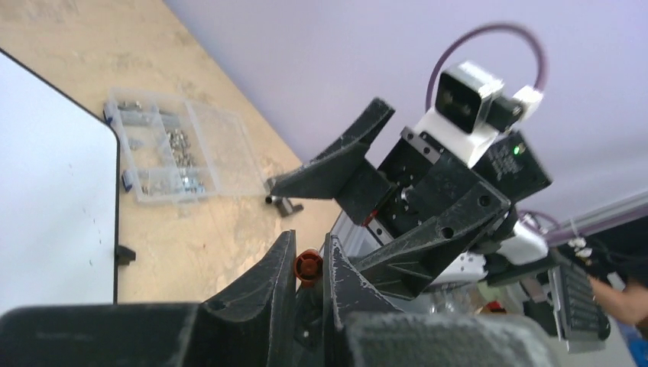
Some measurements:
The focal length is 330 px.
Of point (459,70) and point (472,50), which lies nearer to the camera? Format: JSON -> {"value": "point (459,70)"}
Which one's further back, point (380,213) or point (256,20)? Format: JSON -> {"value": "point (256,20)"}
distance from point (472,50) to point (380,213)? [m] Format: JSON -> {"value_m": 0.477}
